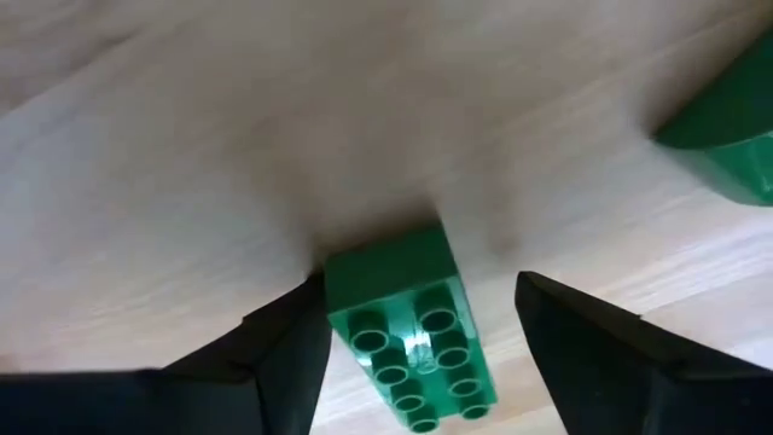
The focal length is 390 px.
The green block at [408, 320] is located 1.9 cm from the end effector's fingertips.
